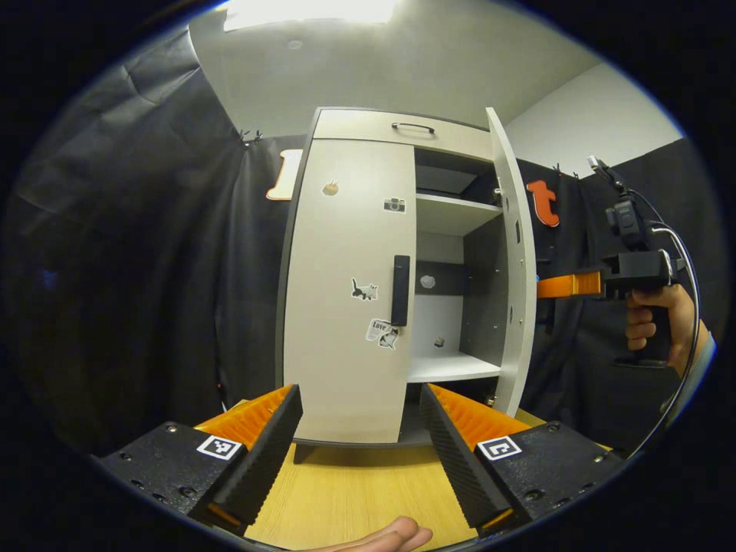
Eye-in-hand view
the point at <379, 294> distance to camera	46 cm
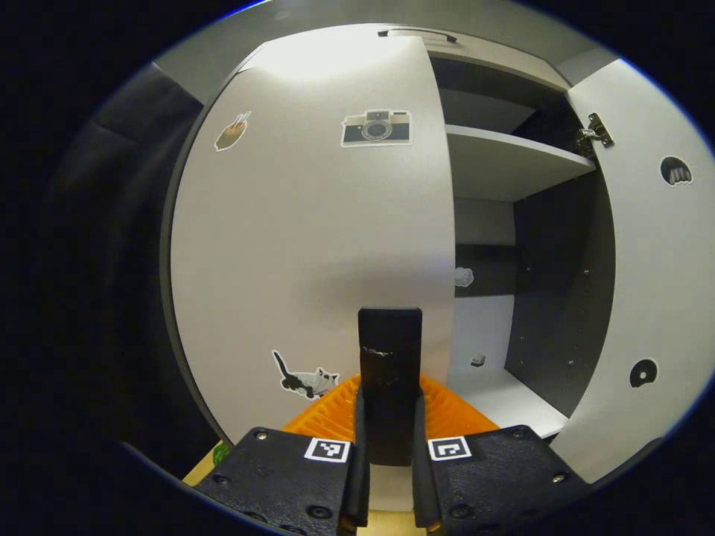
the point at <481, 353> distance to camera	46 cm
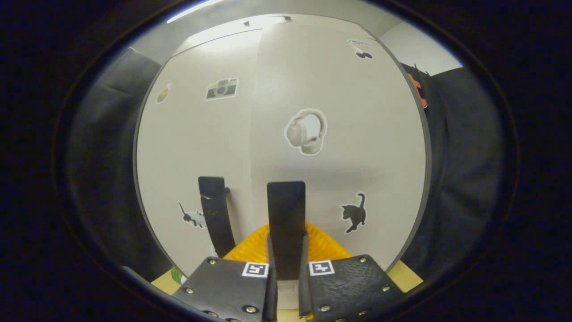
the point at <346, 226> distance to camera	16 cm
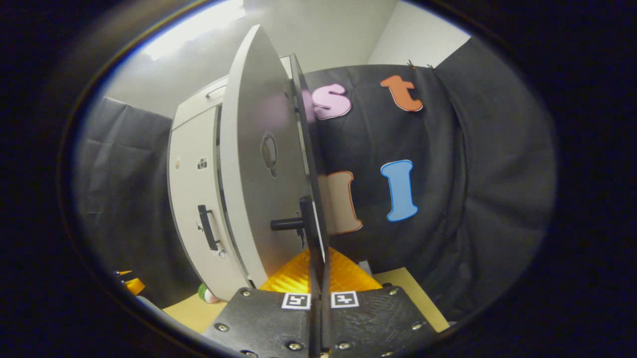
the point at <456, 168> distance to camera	57 cm
